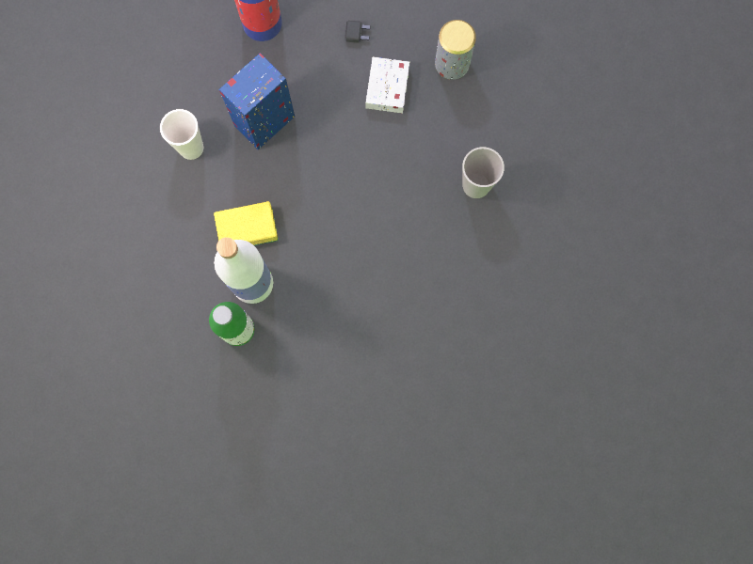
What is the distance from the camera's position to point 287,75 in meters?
1.761

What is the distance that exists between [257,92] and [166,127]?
7.78 inches

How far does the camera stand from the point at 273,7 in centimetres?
167.9

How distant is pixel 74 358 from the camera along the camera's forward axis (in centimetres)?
166.2

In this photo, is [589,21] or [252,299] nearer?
[252,299]

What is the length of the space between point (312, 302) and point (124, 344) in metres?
0.347

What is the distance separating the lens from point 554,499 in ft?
5.309

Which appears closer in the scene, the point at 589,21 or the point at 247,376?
the point at 247,376

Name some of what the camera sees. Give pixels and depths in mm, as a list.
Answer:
- bottle (232,323): 1523 mm
- can (455,49): 1641 mm

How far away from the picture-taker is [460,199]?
1.717 m

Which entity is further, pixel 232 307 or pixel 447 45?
pixel 447 45

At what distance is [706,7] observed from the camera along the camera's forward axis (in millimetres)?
1788

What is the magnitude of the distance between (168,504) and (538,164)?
91.1 centimetres

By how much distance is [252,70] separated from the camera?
156.9 cm

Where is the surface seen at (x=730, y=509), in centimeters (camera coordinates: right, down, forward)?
(62.0, 39.8, 161.6)

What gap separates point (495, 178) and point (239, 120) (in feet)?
1.538

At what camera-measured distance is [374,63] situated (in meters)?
1.735

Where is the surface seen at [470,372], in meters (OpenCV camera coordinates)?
(0.168, 0.163, 1.658)
